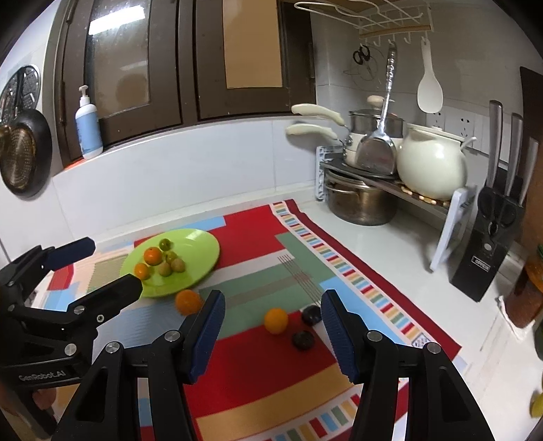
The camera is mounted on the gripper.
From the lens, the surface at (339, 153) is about 57.0 centimetres away.
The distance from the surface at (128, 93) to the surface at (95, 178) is 22.9 centimetres.
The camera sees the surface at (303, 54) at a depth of 50.1 centimetres.
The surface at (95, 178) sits 36.9 centimetres from the camera.
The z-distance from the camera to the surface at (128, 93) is 38.4 centimetres.
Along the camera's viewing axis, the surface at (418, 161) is 29.8 centimetres out.
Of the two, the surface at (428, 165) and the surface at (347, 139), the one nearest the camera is the surface at (428, 165).
